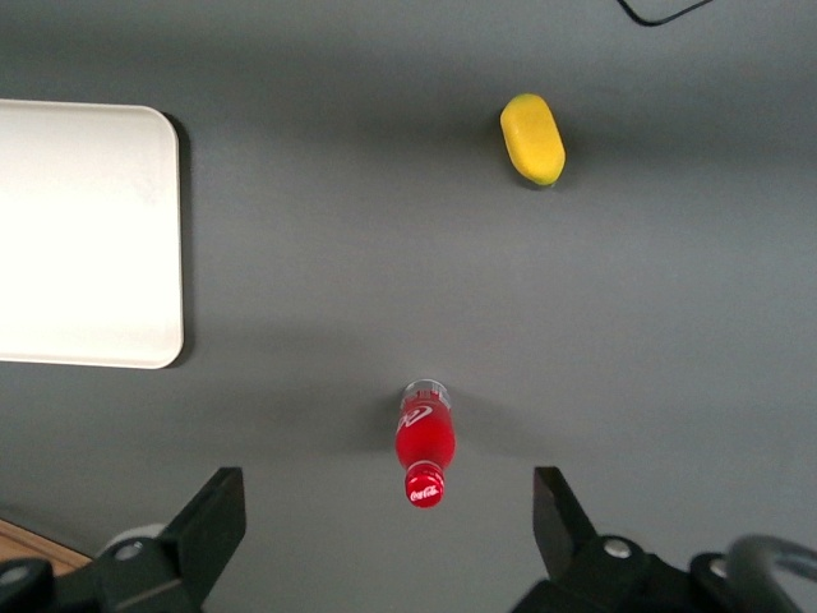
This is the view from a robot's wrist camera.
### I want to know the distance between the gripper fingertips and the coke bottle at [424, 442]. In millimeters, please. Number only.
244

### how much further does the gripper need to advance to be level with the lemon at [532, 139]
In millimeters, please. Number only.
311

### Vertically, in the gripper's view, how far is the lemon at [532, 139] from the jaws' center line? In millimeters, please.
166 up

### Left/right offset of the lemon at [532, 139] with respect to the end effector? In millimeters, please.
115 right

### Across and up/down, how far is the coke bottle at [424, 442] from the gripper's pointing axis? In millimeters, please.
16 right; 85 down

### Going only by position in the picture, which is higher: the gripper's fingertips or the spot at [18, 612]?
the gripper's fingertips

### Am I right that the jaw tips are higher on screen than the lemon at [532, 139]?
no

